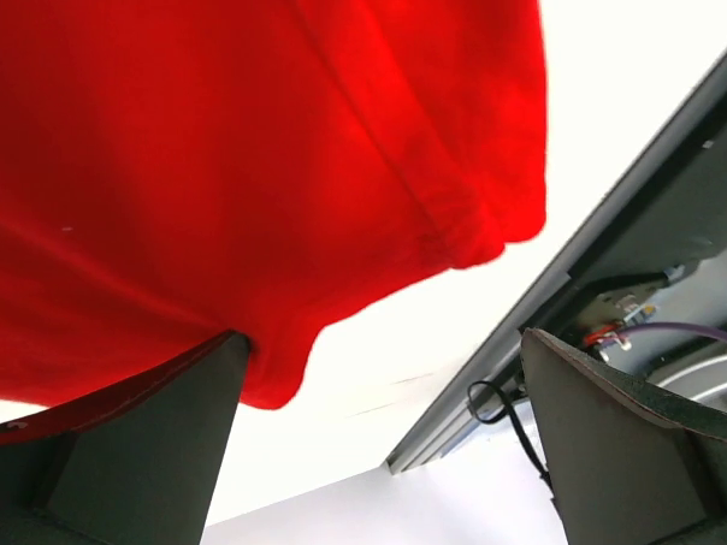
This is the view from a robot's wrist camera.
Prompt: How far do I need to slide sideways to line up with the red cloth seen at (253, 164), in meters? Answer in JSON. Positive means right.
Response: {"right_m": -0.029}

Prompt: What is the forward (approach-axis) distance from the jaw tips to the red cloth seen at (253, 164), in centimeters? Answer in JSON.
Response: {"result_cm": 0.9}

